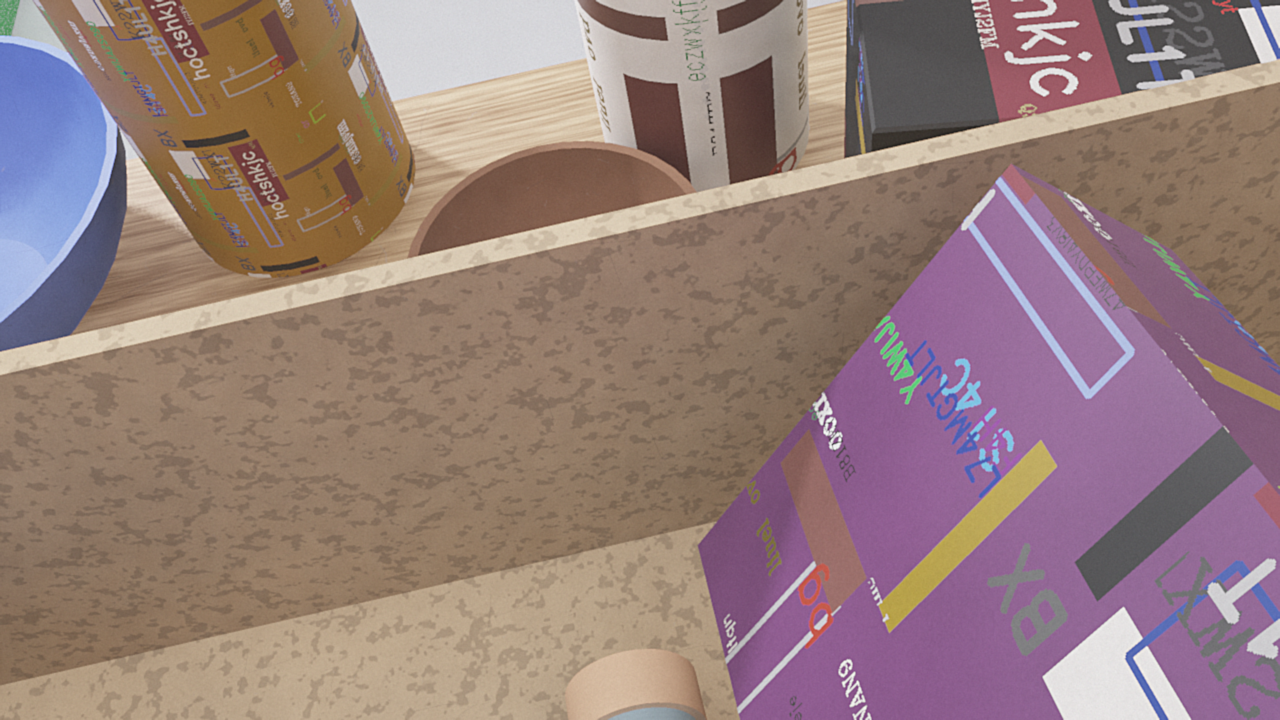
The photo places the point at column 371, row 77 at a depth of 0.348 m.
For the point at column 411, row 706 versus the point at column 494, row 30, the deeper object is the point at column 494, row 30.
Comparing the point at column 9, row 32 with the point at column 686, row 449, the nearer to the camera is the point at column 686, row 449.
Seen from the camera, the point at column 1108, row 143 lies at a depth of 0.209 m.
The 3D distance between the point at column 371, row 77 and the point at column 1108, row 143 comes to 0.224 m.
The camera sees the point at column 162, row 89 at a depth of 0.303 m.
